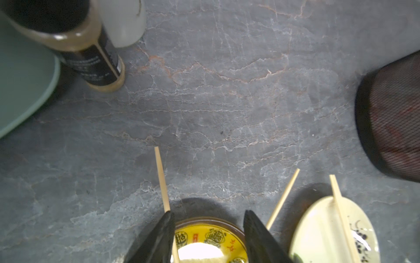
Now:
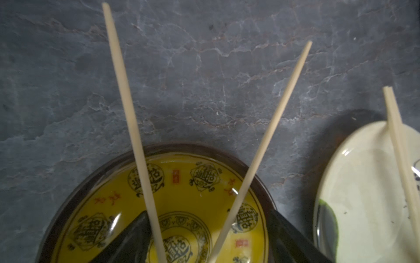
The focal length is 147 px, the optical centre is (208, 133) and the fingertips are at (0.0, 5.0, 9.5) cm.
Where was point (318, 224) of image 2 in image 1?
out of view
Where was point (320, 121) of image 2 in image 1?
[292, 193]
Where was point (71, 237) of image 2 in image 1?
out of view
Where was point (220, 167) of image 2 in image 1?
[225, 232]
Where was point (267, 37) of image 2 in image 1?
[257, 137]
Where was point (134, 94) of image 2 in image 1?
[171, 179]
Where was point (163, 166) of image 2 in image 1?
[188, 232]
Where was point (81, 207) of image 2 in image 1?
out of view
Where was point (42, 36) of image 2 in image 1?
[116, 143]
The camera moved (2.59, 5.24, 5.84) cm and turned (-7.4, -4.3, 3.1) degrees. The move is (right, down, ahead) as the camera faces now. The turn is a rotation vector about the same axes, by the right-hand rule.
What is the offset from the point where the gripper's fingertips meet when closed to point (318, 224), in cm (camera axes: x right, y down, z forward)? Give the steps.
In image 1: out of view, so can't triangulate
Estimated depth: about 11.3 cm
Right of the camera: about 8.5 cm
Down from the camera: about 6.6 cm
Offset = (right, down, depth) - fingertips = (8.5, 6.6, 11.3) - (0.0, 5.0, 9.5) = (8.5, 1.6, 1.8) cm
Would the fingertips close on that exact spot? no
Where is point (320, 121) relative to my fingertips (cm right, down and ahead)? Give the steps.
In image 1: (292, 193)
Lens distortion: small, but non-square pixels can throw off triangulation
Estimated depth: about 13.3 cm
Right of the camera = (x - centre x) * depth / focal length = (320 - 208) * 13.3 / 147 = 10.1 cm
Down from the camera = (y - centre y) * depth / focal length = (121 - 133) * 13.3 / 147 = -1.1 cm
Offset = (right, down, depth) - fingertips = (10.1, -1.1, 13.3) - (0.0, 5.0, 9.5) = (10.1, -6.1, 3.8) cm
Would the fingertips close on that exact spot? no
